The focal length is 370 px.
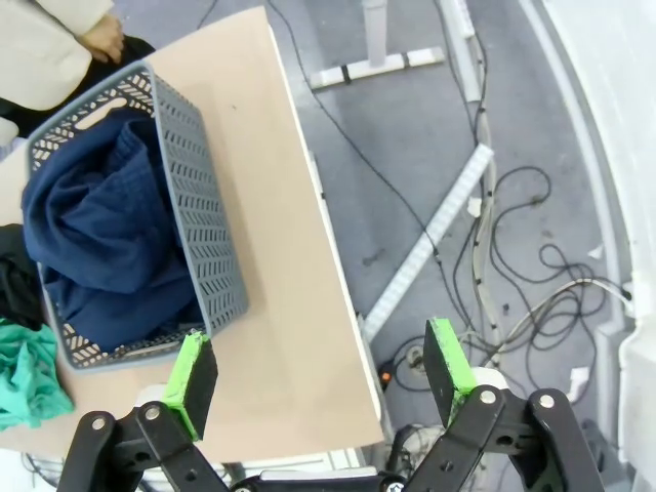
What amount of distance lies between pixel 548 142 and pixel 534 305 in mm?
601

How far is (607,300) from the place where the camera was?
3.757 ft

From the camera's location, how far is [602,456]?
1043mm

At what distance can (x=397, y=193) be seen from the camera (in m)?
1.268

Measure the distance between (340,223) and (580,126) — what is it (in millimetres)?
997

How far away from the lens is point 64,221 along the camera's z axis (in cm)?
28.1

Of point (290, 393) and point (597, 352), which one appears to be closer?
point (290, 393)

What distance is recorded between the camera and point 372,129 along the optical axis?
1.269 metres

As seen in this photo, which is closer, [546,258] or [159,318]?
[159,318]

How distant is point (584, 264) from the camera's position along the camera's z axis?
3.810 ft

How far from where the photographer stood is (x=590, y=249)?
1.155 meters

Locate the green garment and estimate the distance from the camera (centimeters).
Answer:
(22,373), 41.4 centimeters

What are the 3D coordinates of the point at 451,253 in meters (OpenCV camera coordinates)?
(0.425, 0.000, 1.246)

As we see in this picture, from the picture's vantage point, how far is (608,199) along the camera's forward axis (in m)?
1.104

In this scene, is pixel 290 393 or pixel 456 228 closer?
pixel 290 393

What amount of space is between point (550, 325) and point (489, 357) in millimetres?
265

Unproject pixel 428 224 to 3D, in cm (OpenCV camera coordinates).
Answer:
(34.6, -9.9, 125.4)

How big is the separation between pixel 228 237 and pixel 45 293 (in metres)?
0.238
